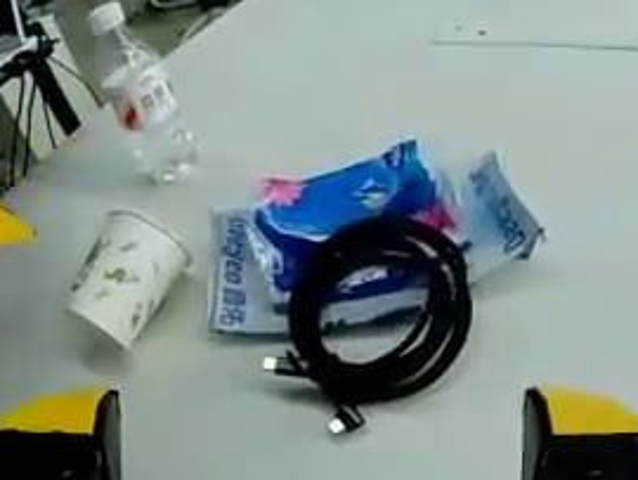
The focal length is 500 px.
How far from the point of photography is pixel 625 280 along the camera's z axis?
0.25 meters

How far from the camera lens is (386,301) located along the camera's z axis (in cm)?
28.0

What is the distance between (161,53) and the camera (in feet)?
10.31

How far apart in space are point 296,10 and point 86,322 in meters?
0.60

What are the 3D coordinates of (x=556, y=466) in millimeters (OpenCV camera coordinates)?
(44, 43, 79)

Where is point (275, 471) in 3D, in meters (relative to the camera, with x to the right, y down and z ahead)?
(-0.021, 0.118, 0.234)

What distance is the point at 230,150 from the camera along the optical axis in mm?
471

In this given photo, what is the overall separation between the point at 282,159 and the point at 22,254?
0.920 ft

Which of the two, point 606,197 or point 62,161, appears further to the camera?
point 62,161

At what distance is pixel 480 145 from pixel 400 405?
0.22m

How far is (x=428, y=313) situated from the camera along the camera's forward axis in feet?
0.84

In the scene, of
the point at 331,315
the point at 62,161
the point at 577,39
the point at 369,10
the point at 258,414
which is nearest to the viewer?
the point at 258,414

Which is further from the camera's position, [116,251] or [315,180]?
[315,180]

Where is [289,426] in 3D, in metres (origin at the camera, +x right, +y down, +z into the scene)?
(-0.015, 0.099, 0.252)

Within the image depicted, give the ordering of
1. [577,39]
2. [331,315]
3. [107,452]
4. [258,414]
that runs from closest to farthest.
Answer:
[107,452] → [258,414] → [331,315] → [577,39]

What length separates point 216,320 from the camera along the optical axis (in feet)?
0.98

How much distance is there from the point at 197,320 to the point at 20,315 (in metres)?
0.18

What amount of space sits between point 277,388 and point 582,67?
39.8 cm

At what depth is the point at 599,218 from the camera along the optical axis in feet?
0.95

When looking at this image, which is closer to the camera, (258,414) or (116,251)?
(258,414)

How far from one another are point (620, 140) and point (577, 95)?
7.4 centimetres

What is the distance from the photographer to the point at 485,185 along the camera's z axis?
0.32 m

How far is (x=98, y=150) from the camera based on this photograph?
0.56m
